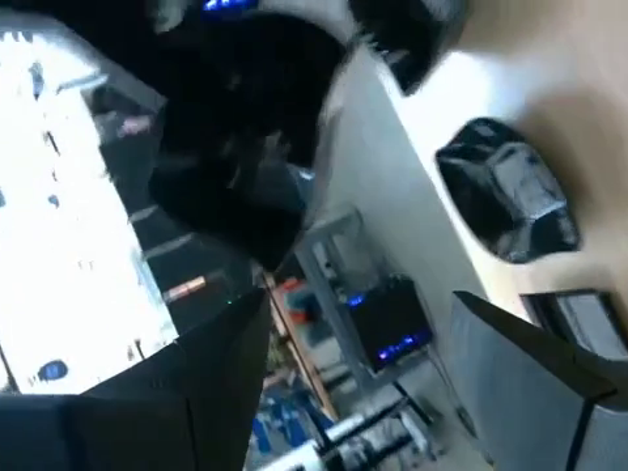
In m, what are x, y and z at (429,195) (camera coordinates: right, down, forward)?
(0.609, -0.209, 2.209)

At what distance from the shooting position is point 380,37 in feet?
0.890

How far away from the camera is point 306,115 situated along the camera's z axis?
0.555 ft

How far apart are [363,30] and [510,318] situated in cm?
24.2

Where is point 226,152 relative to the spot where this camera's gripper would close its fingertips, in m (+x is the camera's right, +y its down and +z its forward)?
(-0.048, -0.053, 0.059)

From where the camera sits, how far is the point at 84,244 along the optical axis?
3.122m

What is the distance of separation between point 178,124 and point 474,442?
10.919ft

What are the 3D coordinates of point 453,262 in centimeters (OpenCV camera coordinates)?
(75.3, 14.5, 226.1)

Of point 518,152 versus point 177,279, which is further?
point 177,279

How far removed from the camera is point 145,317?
3.433m

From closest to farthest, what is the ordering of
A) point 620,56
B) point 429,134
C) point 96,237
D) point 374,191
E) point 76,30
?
1. point 76,30
2. point 620,56
3. point 429,134
4. point 374,191
5. point 96,237

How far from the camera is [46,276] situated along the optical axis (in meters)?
2.934

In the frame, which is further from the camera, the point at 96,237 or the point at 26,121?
the point at 96,237

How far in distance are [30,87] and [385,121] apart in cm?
242.0

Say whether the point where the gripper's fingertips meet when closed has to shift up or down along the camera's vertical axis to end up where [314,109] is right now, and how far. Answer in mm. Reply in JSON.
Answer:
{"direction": "up", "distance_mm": 70}

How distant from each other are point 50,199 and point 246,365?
3438 millimetres

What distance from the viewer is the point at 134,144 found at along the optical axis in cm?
355.8

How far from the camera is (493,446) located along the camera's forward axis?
0.082 metres

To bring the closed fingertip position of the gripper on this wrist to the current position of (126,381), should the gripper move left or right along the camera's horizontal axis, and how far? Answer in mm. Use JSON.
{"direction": "left", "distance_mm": 40}

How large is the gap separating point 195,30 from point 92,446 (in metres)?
0.161

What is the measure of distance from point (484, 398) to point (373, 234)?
3.014 m

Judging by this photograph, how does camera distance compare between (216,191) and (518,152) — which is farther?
(518,152)

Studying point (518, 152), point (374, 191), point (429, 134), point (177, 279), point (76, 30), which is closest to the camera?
point (76, 30)

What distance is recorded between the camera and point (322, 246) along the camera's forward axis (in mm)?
3615

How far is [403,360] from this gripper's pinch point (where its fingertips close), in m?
2.913

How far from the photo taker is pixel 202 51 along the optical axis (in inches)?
6.45

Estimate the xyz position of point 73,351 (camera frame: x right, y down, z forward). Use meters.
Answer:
(-1.701, 0.822, 3.036)
